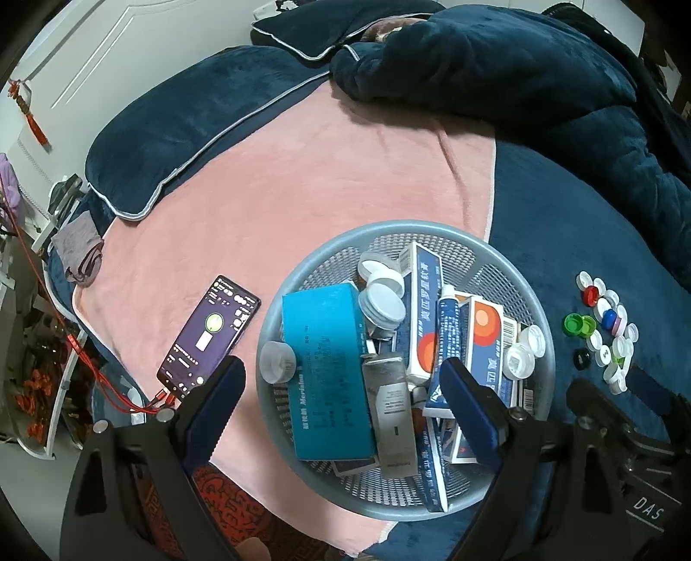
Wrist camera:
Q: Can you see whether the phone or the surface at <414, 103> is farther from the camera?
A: Farther: the surface at <414, 103>
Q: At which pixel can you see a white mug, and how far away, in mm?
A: I can't see the white mug here.
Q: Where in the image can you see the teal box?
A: <326, 367>
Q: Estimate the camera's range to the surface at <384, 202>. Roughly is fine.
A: Somewhere near 349 millimetres.
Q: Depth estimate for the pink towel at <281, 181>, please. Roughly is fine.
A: 370 millimetres from the camera.
